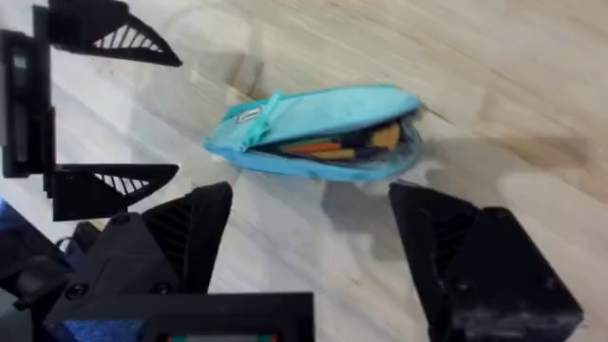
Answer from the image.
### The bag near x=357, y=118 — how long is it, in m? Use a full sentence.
The estimated length of the bag near x=357, y=118 is 0.225 meters.

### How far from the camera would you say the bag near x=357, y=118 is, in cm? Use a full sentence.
In this image, the depth of the bag near x=357, y=118 is roughly 31.9 centimeters.

